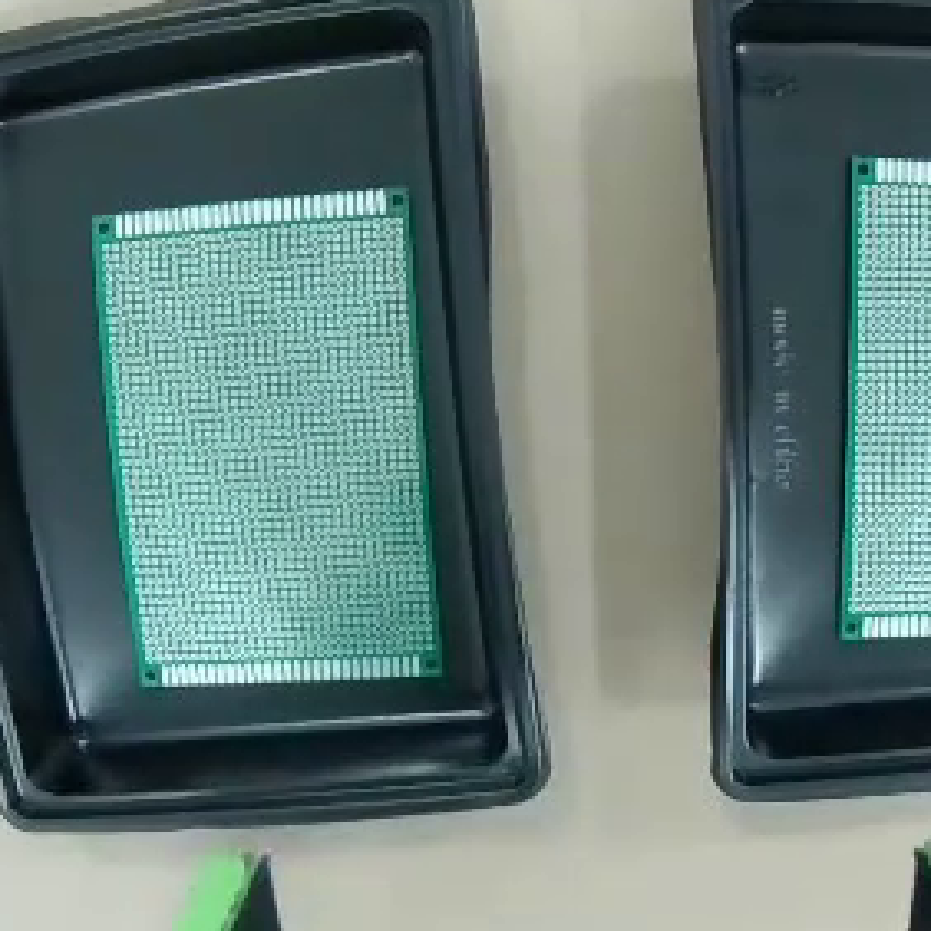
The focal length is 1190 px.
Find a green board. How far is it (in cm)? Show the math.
Location: (252, 318)
Edge pixels: (250, 204), (284, 681)
Size in pixels = sqrt((284 - 250)^2 + (681 - 204)^2) = 478 px
Physical size: about 11.9 cm
Distance from the camera = focal length * physical size / size in pixels = 1190 * 11.9 / 478 = 29.6 cm
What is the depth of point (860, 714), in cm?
29.1
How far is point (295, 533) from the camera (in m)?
0.286
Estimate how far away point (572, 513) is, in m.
0.289
